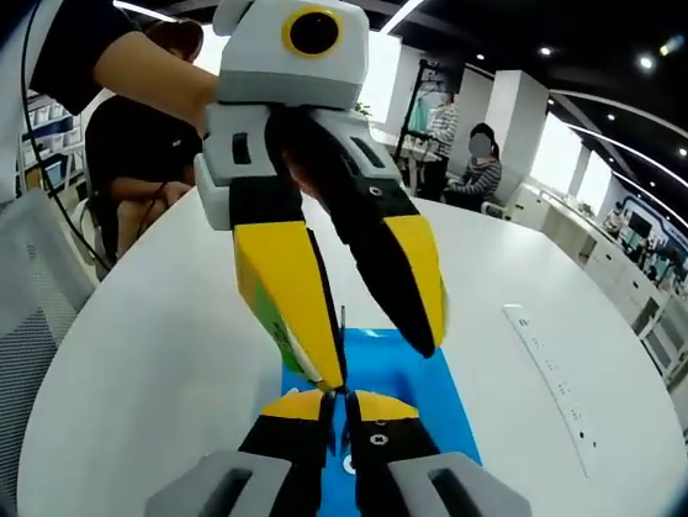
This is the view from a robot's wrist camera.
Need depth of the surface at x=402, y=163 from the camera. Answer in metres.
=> Around 2.12 m.
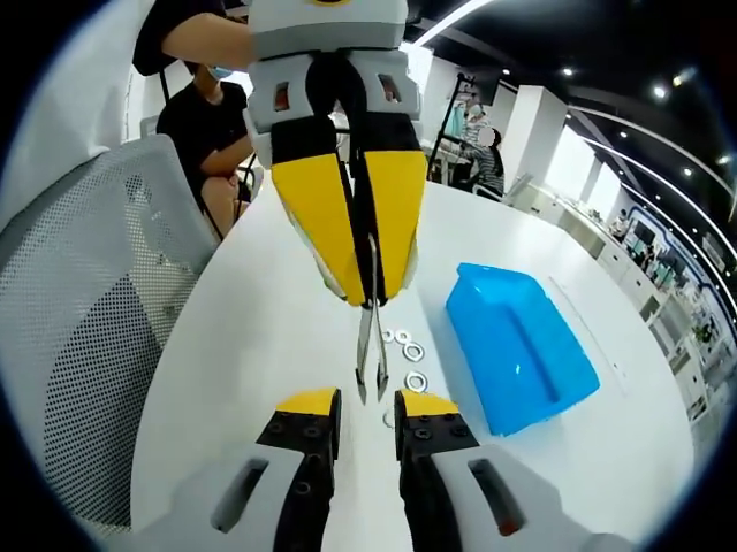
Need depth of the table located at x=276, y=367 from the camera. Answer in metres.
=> Around 0.16 m.
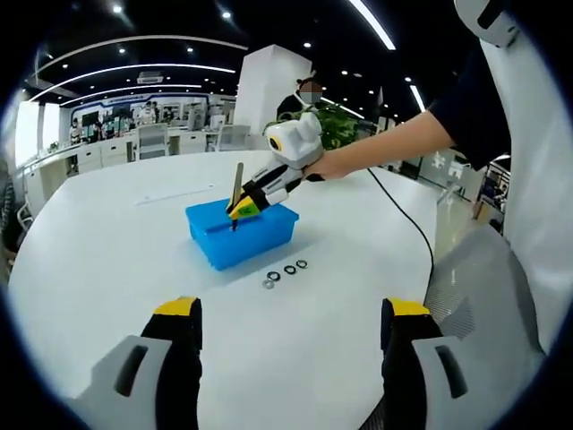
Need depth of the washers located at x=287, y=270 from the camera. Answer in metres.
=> Around 0.27 m.
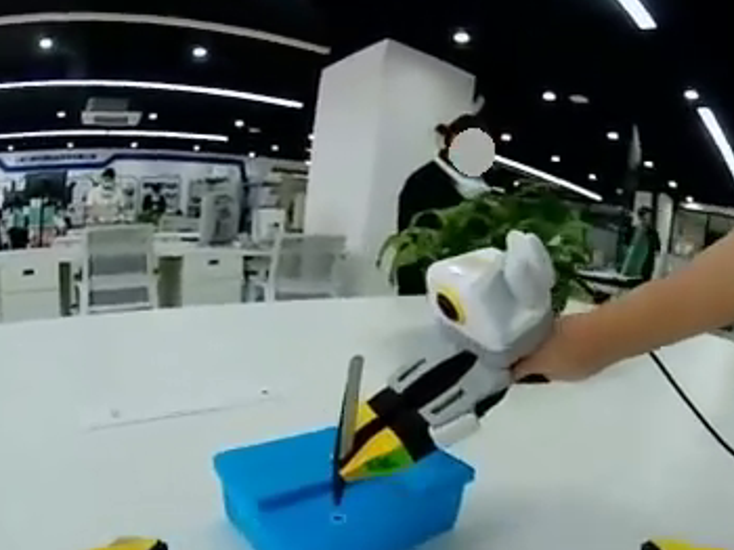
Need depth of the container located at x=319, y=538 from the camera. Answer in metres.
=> Around 0.22 m.
